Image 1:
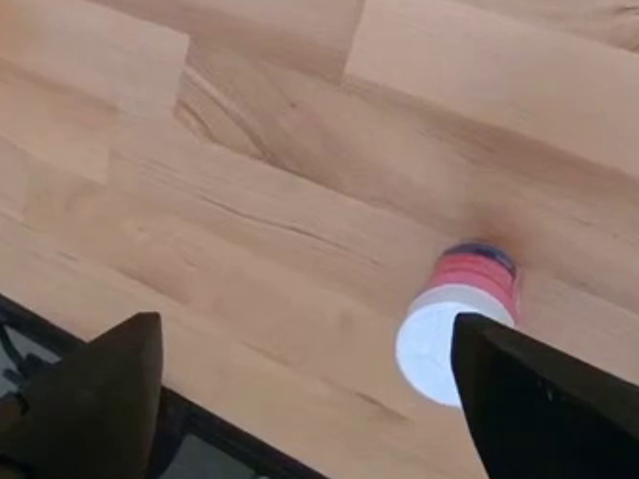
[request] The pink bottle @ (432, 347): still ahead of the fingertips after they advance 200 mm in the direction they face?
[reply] No
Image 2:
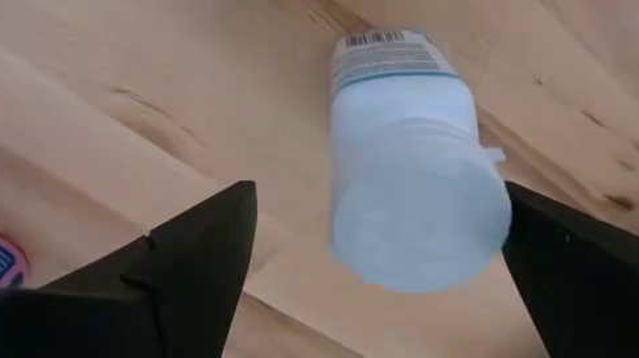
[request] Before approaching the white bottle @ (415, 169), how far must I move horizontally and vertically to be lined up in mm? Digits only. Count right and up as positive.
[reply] [5, 17]
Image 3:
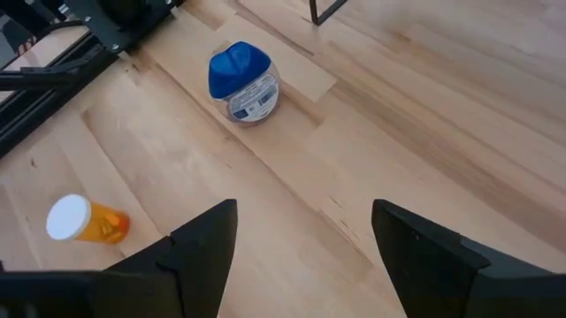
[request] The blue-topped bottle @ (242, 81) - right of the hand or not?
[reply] No
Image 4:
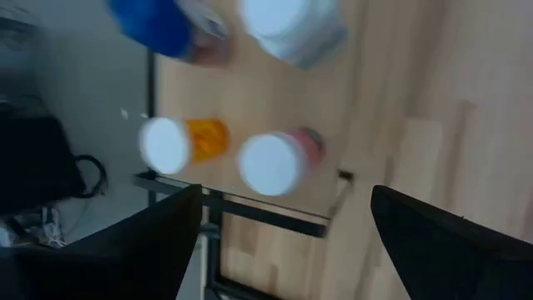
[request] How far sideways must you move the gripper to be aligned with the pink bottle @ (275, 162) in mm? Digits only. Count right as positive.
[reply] -6
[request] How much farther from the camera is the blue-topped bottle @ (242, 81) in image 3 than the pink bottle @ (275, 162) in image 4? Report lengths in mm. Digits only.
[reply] 114
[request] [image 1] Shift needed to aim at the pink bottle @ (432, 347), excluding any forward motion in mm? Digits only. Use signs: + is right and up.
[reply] [48, -52]
